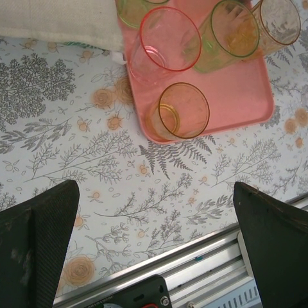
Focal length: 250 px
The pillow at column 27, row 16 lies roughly 0.229 meters from the fingertips.
